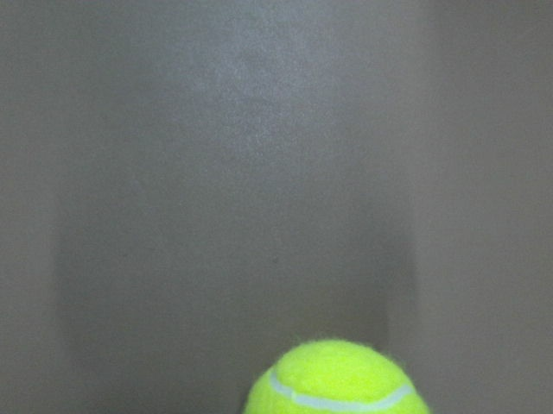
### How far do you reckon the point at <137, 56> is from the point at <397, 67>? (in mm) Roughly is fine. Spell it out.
one hundred thirty millimetres

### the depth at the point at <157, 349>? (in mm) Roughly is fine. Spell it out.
one hundred seventy-five millimetres

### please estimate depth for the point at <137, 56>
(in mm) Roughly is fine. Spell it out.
one hundred ninety-one millimetres

